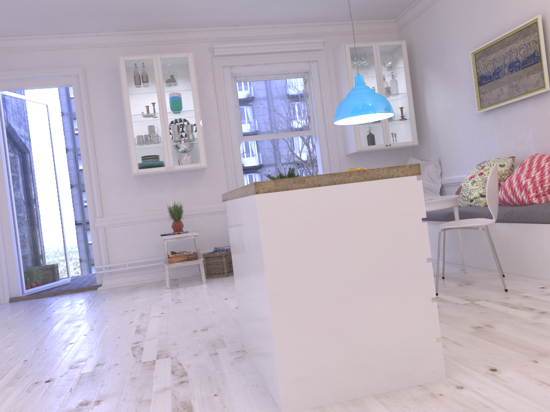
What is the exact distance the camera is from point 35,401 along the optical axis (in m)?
2.24

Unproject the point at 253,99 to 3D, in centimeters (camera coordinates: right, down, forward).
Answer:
(-28, -135, 627)

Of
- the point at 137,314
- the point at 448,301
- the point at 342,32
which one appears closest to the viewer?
the point at 448,301

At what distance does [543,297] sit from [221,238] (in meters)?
3.80

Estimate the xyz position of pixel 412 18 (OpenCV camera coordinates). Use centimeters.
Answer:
(170, -233, 614)

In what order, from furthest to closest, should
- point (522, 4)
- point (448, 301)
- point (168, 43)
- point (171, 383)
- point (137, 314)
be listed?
1. point (168, 43)
2. point (522, 4)
3. point (137, 314)
4. point (448, 301)
5. point (171, 383)

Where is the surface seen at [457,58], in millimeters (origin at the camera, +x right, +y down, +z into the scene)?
(1972, -1593, 5334)

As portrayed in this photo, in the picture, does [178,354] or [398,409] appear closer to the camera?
[398,409]

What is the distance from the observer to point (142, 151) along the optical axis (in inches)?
215

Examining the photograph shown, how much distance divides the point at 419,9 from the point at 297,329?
5273 mm

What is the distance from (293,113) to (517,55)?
277 centimetres

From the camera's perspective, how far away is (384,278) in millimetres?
1874

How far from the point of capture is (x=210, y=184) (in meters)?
6.00

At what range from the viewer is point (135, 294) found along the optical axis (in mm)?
4974

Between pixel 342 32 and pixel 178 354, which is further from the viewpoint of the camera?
pixel 342 32

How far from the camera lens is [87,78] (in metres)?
5.72

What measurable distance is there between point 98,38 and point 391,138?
366cm

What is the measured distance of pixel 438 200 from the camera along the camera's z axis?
3.67m

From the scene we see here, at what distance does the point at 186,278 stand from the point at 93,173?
161 cm

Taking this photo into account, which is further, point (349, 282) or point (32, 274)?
point (32, 274)

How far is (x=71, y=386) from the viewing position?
2.39m

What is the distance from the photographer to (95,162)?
5679 millimetres

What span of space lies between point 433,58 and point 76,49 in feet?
13.6
